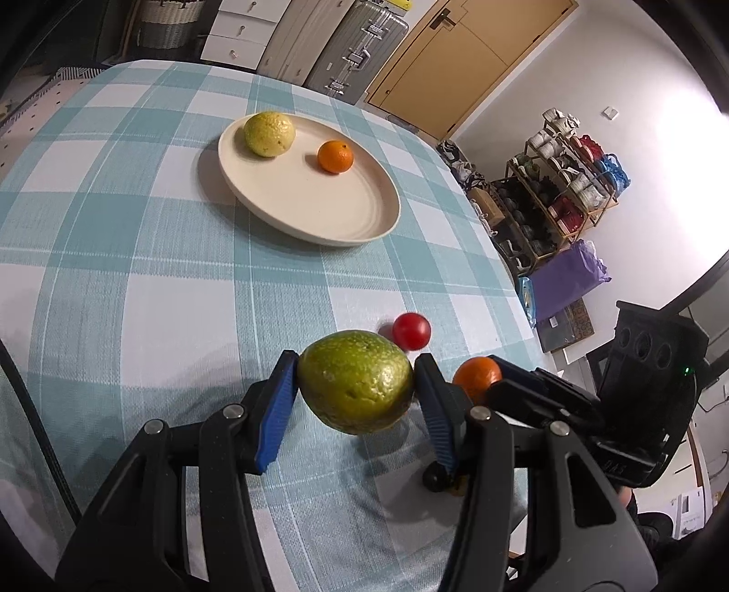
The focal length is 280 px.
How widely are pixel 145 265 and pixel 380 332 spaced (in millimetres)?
186

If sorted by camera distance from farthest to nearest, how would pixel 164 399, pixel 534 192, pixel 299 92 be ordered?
pixel 534 192, pixel 299 92, pixel 164 399

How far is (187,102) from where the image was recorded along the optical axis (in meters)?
0.244

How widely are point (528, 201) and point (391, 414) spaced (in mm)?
1946

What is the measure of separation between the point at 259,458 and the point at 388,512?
0.477 feet

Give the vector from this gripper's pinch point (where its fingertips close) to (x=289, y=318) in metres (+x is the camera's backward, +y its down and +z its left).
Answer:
(-0.059, -0.012, 0.047)

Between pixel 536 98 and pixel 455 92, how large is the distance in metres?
0.734

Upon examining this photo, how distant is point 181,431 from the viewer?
0.224ft

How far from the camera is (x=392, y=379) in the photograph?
10.3cm

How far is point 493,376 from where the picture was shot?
0.486ft

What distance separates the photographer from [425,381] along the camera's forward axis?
102mm

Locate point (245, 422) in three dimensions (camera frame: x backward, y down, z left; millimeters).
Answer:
(-75, 42, 35)

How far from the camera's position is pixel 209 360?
0.145 meters

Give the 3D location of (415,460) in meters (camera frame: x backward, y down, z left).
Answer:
(-0.179, 0.133, -0.043)

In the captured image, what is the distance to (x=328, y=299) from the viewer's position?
21.6 centimetres

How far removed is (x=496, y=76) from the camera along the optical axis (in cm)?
175.9

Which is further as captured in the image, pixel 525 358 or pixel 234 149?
pixel 525 358

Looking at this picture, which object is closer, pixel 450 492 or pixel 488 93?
pixel 450 492

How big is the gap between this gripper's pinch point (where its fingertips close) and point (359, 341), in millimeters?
22

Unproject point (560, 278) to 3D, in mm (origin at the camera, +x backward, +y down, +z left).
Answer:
(-1273, -43, -1135)

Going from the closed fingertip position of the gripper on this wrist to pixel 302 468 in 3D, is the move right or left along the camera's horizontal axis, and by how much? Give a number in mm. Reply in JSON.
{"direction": "left", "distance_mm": 33}

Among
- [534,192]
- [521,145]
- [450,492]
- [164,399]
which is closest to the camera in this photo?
[164,399]

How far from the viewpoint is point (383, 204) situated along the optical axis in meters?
0.303

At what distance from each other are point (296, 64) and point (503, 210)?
1566 mm

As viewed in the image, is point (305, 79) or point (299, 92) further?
point (305, 79)

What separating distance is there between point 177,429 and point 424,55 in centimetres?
248.2

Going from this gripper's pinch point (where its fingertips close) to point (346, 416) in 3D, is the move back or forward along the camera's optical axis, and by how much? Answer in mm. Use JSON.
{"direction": "back", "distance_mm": 33}
